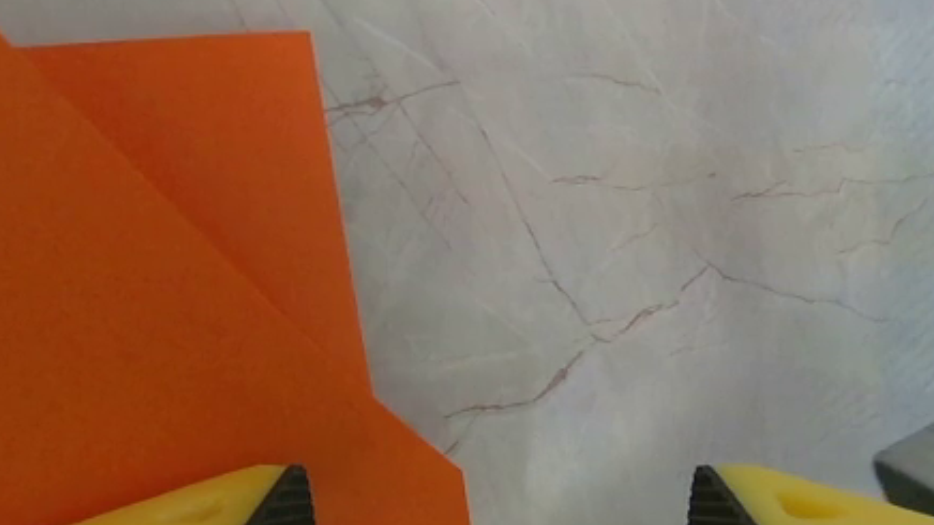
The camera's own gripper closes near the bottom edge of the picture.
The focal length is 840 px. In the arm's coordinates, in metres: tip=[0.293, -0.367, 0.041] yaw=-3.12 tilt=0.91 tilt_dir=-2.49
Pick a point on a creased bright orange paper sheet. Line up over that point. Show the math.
Creased bright orange paper sheet: pixel (76, 318)
Spot straight below the gripper: (409, 481)
Offset right in the image: about -0.041 m
Offset up in the image: about 0.023 m
Image right, in the arm's axes = (cos(yaw), sin(yaw)) = (cos(-3.12), sin(-3.12)) = (-1.000, -0.022)
Image up, in the arm's axes = (-sin(yaw), cos(yaw)) = (0.022, -1.000)
Move = offset right * image right + offset up * image up = -0.041 * (-1.000, -0.022) + 0.023 * (0.022, -1.000) = (0.042, -0.022) m
Goal = tip + move = (0.293, -0.367) + (0.042, -0.022) = (0.335, -0.389) m
Length of the move = sqrt(0.042^2 + (-0.022)^2) = 0.047 m
Lined up to begin with (within 0.02 m)? 0.047 >= 0.02, so no
